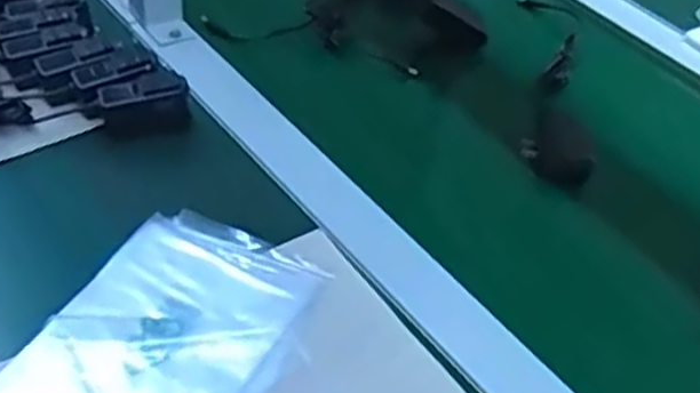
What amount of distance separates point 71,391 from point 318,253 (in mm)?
204

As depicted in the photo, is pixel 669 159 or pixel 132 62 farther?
pixel 669 159

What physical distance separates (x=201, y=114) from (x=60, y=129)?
115 mm

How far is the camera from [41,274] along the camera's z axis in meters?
0.698

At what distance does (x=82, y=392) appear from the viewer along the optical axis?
53.7 centimetres

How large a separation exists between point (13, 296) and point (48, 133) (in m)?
0.134

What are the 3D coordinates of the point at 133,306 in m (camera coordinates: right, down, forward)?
(-0.146, 0.075, 0.594)

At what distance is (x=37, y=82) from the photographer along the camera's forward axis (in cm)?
73.2

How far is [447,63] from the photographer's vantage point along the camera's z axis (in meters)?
0.913

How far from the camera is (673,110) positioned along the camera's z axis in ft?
2.818

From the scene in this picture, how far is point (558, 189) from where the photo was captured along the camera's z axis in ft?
2.498

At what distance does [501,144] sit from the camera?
790 millimetres

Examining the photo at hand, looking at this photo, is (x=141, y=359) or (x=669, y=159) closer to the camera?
(x=141, y=359)

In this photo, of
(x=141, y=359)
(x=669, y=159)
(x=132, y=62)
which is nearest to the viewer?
(x=141, y=359)

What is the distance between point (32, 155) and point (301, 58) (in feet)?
0.909

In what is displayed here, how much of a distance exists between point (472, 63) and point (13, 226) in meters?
0.471

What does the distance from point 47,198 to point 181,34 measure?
0.224 metres

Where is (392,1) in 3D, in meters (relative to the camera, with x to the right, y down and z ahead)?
(0.046, -0.210, 0.950)

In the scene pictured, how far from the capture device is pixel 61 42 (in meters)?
0.755

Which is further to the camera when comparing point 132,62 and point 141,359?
point 132,62

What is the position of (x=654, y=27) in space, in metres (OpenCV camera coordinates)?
(0.316, -0.175, 0.912)

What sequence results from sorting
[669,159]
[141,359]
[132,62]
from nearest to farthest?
[141,359], [132,62], [669,159]

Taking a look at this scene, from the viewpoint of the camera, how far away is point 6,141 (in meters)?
0.709
